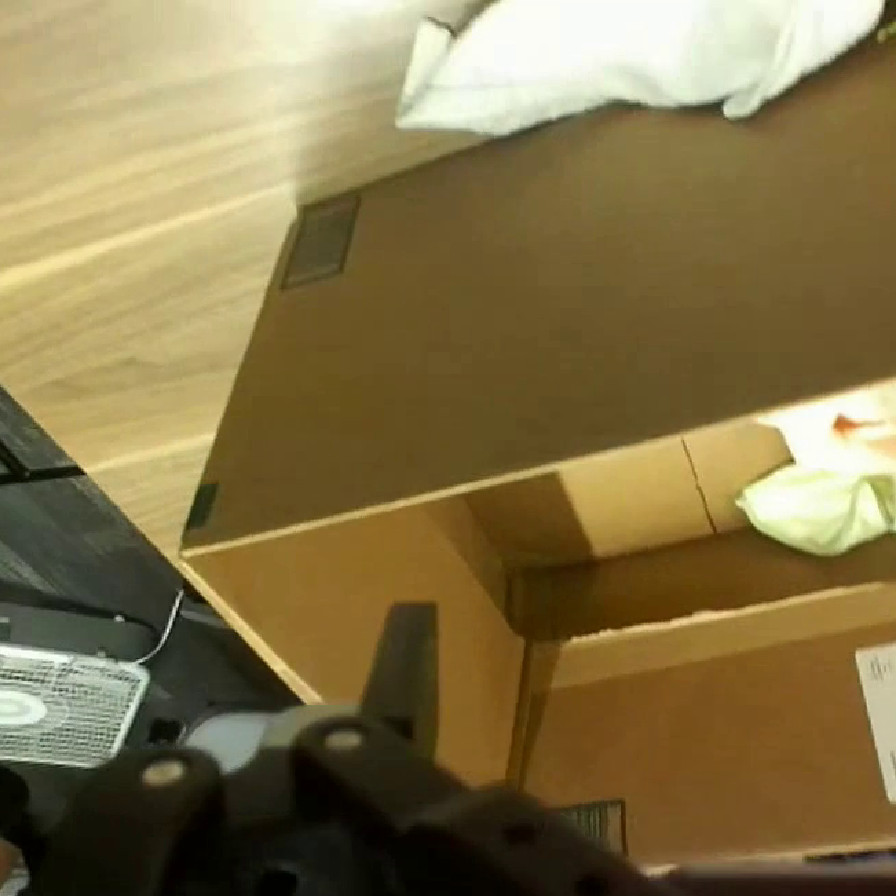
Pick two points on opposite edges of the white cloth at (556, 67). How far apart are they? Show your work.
Physical size ≈ 20.4 cm
Opposite edges: (409, 67), (820, 67)
Apparent size = 820 − 409 = 411 px
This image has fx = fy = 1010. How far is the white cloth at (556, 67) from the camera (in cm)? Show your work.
Depth = focal length × physical size ÷ apparent size = 1010 × 20.4 ÷ 411 = 50.1 cm
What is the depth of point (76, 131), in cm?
58.0
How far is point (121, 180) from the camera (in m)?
0.603
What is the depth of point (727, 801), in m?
0.636
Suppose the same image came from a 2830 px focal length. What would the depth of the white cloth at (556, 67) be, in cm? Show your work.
Depth = focal length × physical size ÷ apparent size = 2830 × 20.4 ÷ 411 = 140.5 cm
